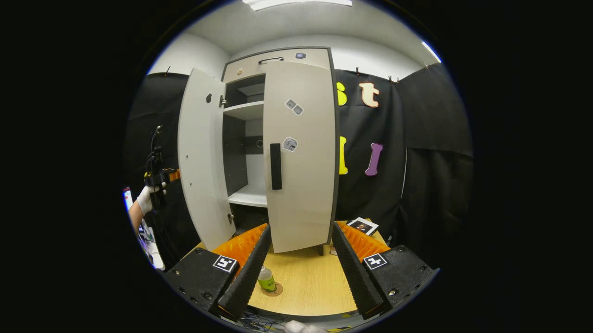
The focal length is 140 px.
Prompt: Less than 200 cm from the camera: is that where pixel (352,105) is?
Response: Yes.

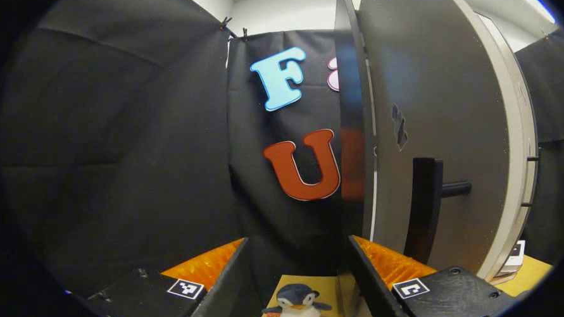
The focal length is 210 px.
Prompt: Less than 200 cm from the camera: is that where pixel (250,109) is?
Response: Yes.

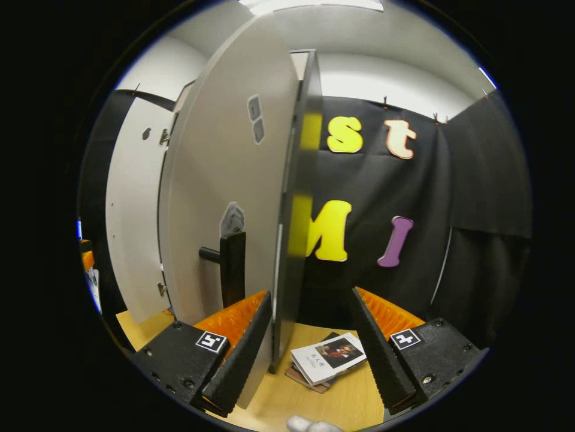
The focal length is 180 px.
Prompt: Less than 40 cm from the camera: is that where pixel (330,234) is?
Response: No.

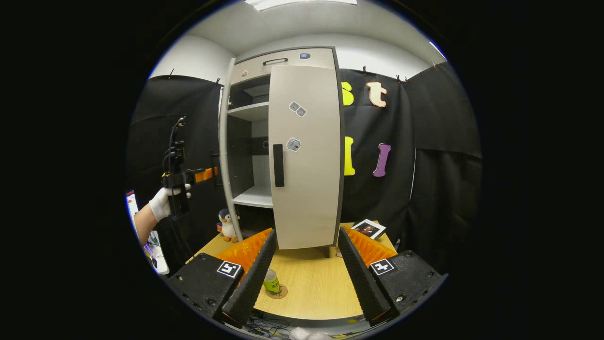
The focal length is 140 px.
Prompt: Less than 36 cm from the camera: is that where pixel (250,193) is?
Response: No.

